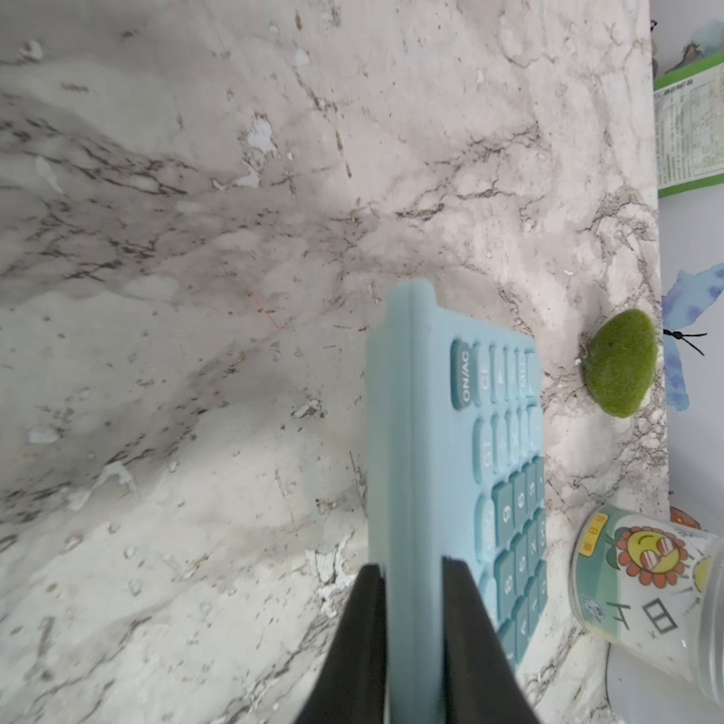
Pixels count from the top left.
Measure the width of the green felt stone from the image. Measure in mm. About 51 mm
camera to the printed jar distance pls
Measure in mm. About 240 mm
Roughly how far is the printed jar at [661, 583] from the green felt stone at [621, 362] in the actual scene? Measure in mm. About 124 mm
